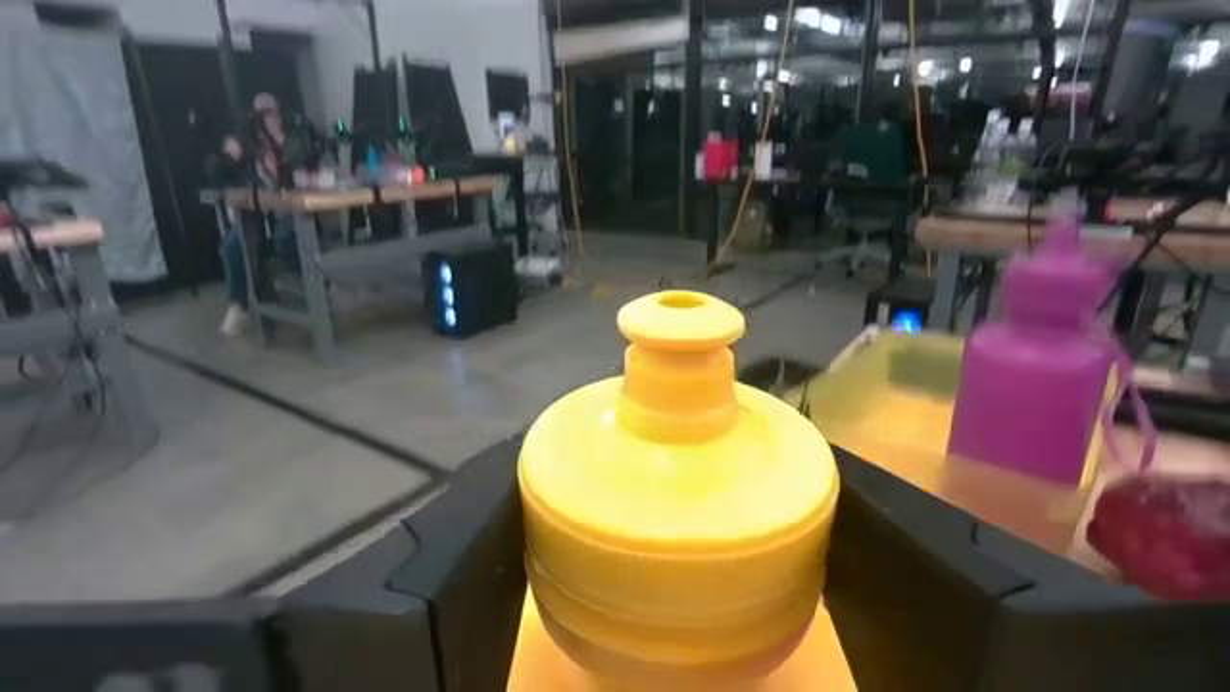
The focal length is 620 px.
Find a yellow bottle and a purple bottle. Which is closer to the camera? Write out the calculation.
Yellow bottle: pixel (677, 473), depth: about 7.6 cm
Purple bottle: pixel (1044, 356), depth: about 33.3 cm
Comparison: 7.6 < 33.3
Answer: yellow bottle
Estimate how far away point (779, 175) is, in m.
3.96
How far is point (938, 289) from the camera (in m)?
1.78
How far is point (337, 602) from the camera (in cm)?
5.6
